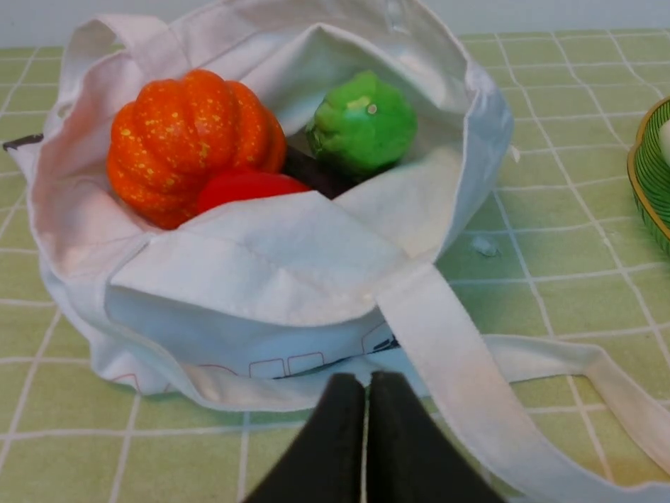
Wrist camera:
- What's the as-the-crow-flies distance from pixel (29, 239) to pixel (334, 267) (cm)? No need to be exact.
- Approximately 21 cm
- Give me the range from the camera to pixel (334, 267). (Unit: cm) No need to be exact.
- Approximately 25 cm
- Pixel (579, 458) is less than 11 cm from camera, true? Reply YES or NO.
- NO
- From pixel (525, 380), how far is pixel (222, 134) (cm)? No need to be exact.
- Approximately 17 cm
